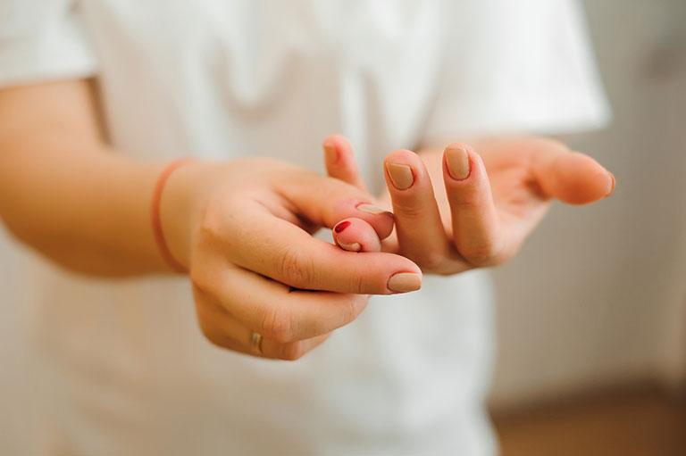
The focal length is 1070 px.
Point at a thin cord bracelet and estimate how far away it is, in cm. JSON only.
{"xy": [157, 214], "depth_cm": 54.7}
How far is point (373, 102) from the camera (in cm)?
63.1
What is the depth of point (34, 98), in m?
0.603
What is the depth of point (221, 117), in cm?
63.4
